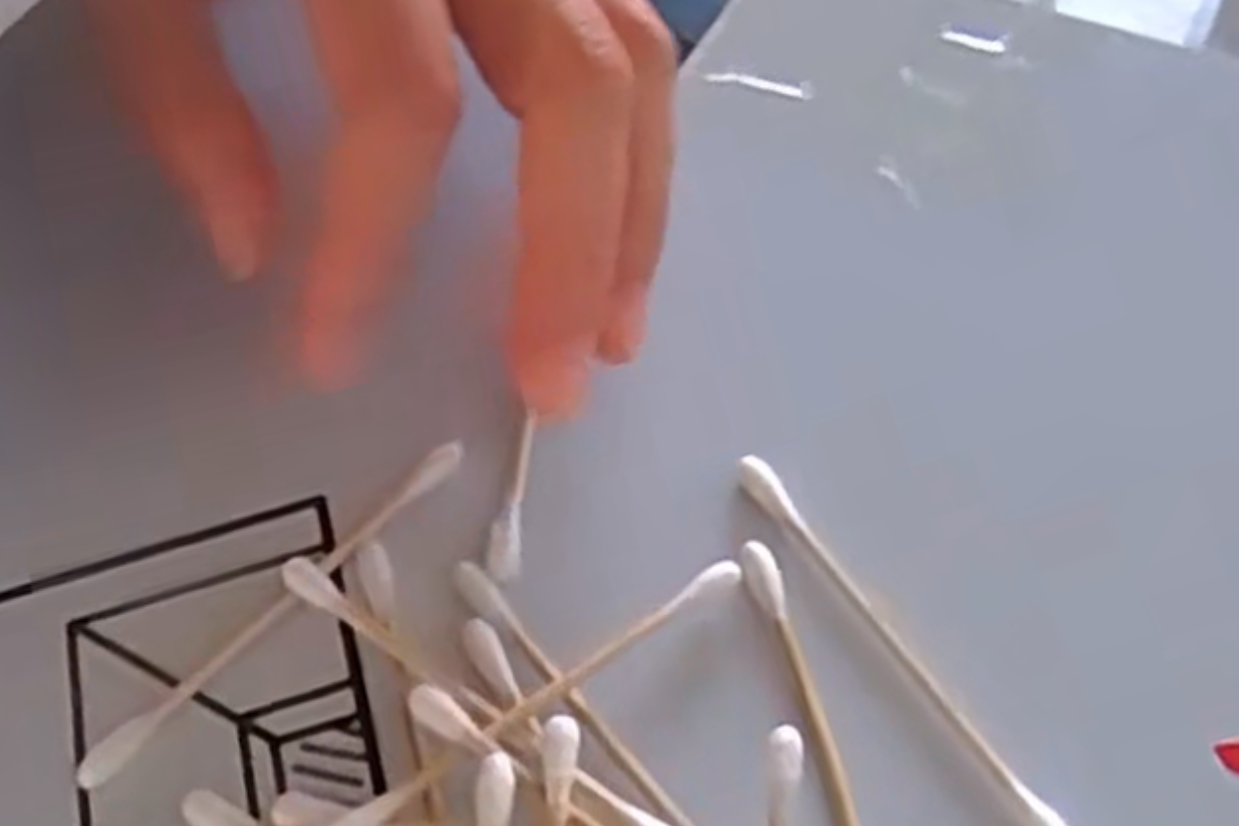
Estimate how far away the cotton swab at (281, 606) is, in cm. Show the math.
Edge pixels: (79, 784), (460, 442)
Physical size ≈ 7.6 cm
Apparent size = √((460 − 79)² + (784 − 442)²) = 512 px
Focal length ≈ 1460 px
Depth = focal length × physical size ÷ apparent size = 1460 × 7.6 ÷ 512 = 21.7 cm
